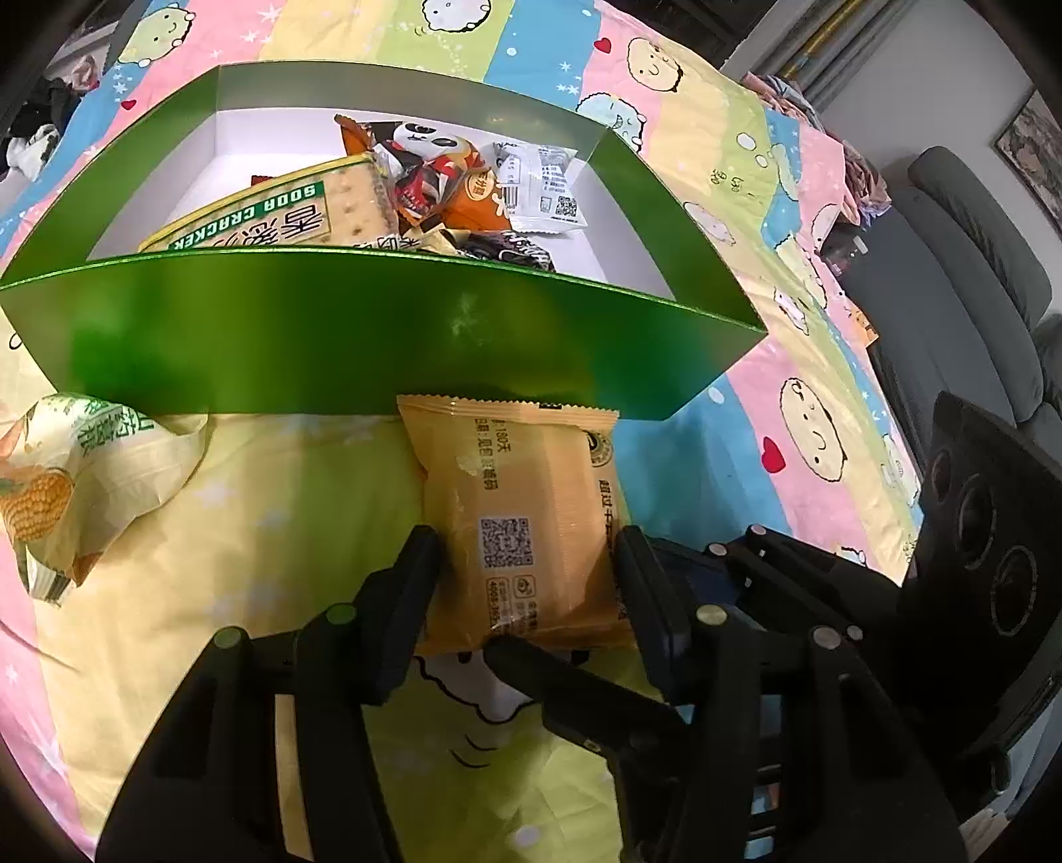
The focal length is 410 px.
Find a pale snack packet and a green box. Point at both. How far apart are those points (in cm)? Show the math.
Pale snack packet: pixel (525, 508), depth ~ 11.2 cm
Green box: pixel (274, 328), depth ~ 8.4 cm
Offset in the image plane ~ 7.8 cm
Depth offset = 11.2 - 8.4 = 2.8 cm
Straight-line distance = sqrt(offset in the image plane**2 + depth offset**2) = sqrt(7.8**2 + 2.8**2) = 8.3 cm
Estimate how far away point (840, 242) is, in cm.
59.0
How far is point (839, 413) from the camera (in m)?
0.32
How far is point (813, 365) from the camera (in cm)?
33.7
